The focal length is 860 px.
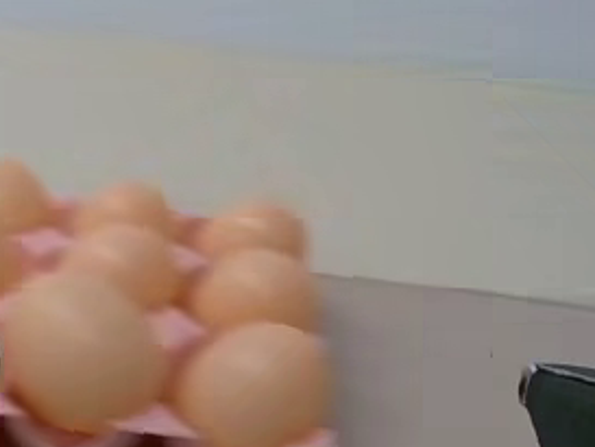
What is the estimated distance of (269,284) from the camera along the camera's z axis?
266mm

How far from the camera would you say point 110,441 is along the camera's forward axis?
8.32 inches

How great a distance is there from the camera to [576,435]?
9.3 centimetres

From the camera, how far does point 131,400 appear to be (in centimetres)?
21.5

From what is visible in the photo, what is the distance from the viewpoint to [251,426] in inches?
8.52

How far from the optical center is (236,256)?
0.283 m

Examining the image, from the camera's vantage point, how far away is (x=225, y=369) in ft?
0.736

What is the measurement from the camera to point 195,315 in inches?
10.37

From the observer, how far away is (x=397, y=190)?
18.29 inches

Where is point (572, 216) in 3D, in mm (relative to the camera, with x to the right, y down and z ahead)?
(136, -2, 450)
